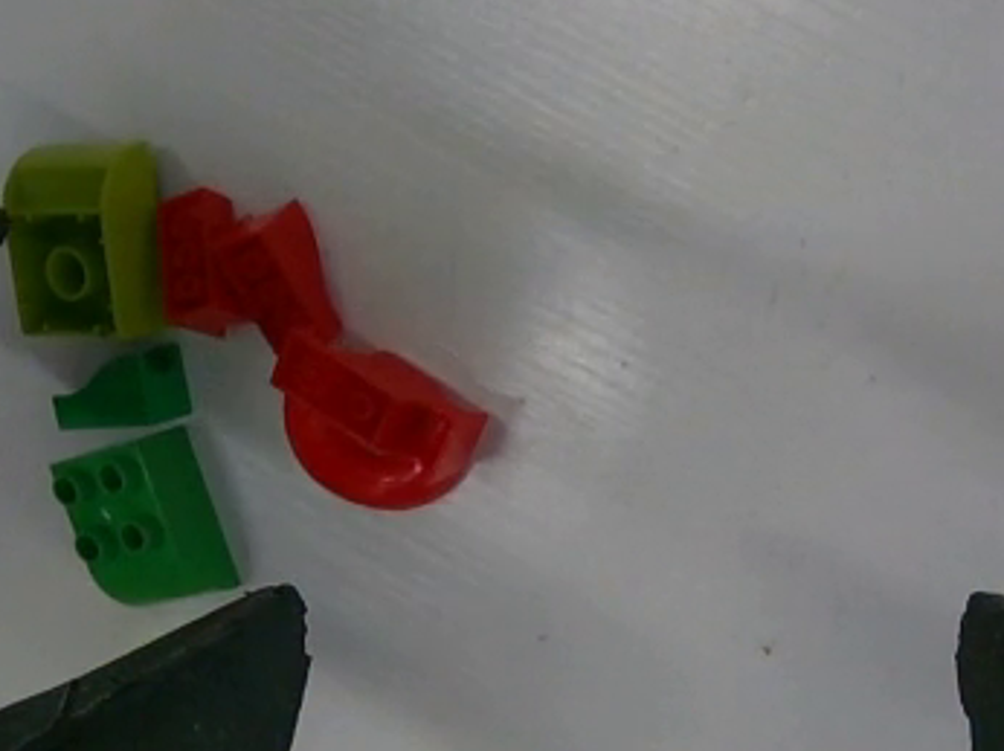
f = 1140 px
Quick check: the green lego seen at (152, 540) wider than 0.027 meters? Yes.
